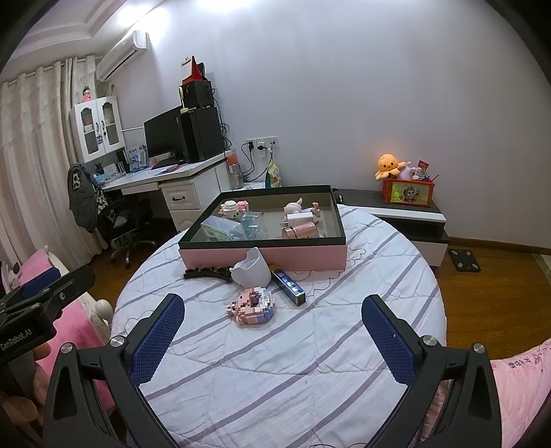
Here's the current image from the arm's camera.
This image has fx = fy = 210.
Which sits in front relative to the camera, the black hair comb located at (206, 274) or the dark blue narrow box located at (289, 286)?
the dark blue narrow box
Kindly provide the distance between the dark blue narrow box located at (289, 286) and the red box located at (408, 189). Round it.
46 inches
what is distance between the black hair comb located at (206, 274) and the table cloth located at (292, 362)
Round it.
8 inches
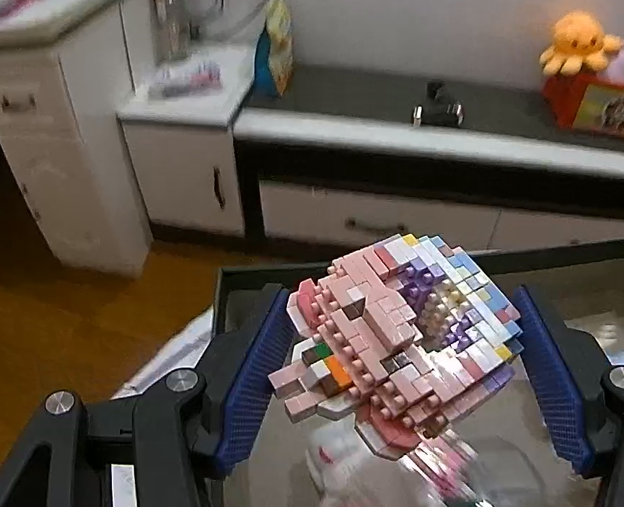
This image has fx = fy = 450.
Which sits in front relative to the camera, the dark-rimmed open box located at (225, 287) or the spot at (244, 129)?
the dark-rimmed open box located at (225, 287)
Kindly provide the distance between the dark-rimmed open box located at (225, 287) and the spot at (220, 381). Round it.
6 inches
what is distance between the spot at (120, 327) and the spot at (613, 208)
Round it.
52 inches
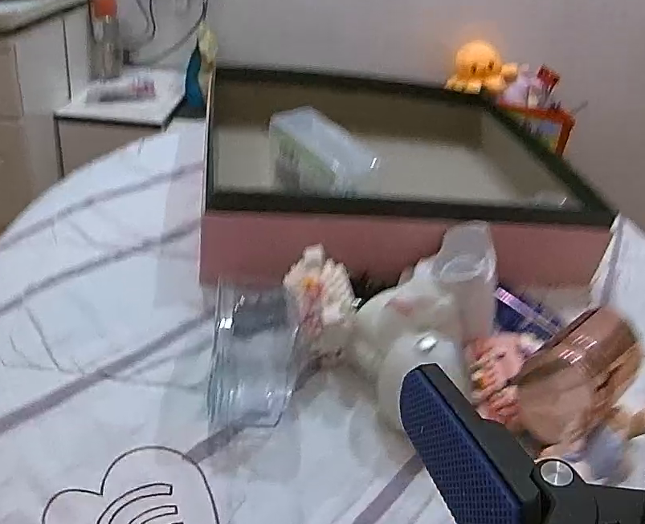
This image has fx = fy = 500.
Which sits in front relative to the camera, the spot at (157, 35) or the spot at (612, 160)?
the spot at (157, 35)
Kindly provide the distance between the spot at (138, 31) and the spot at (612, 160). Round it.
66 inches
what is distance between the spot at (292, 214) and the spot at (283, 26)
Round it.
50 inches
